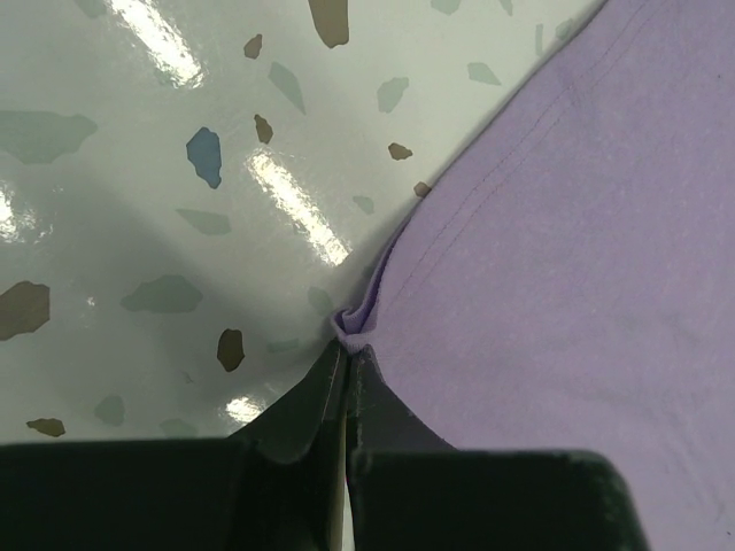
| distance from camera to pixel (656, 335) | 231 millimeters. |
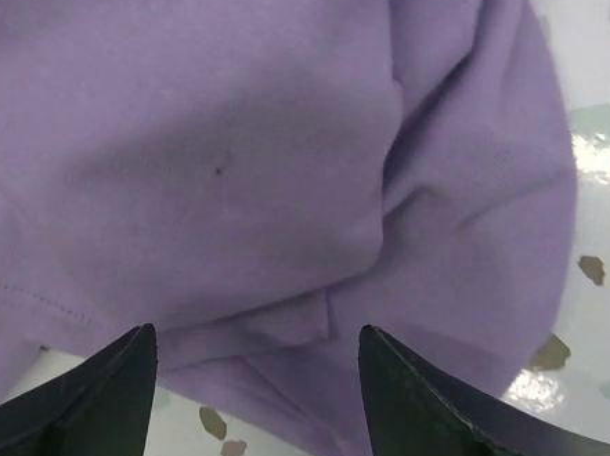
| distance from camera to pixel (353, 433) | 181 millimeters. |
